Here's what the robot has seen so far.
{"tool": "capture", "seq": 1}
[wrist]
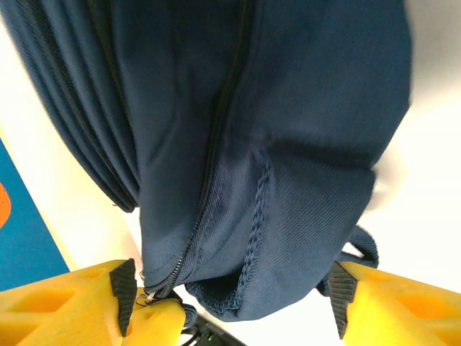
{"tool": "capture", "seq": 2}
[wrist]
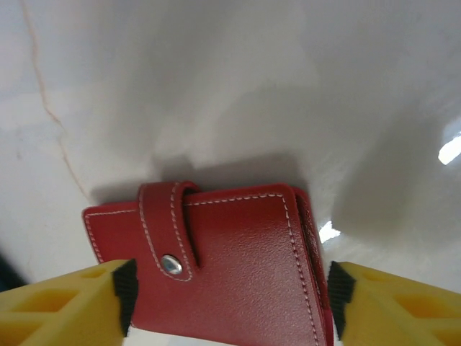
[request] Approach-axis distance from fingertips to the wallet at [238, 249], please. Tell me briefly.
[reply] 1.2 cm ahead.
